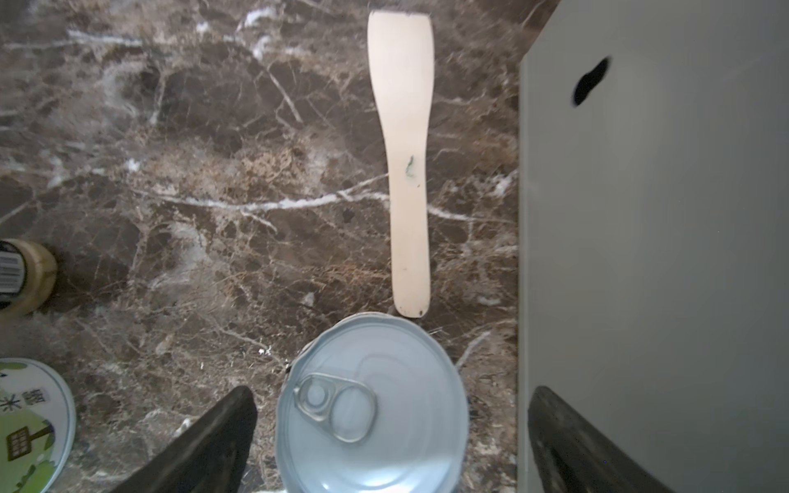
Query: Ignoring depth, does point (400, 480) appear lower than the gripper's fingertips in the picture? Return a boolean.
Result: true
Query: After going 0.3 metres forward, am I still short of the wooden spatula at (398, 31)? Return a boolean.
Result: false
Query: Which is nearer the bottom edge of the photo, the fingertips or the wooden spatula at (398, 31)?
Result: the fingertips
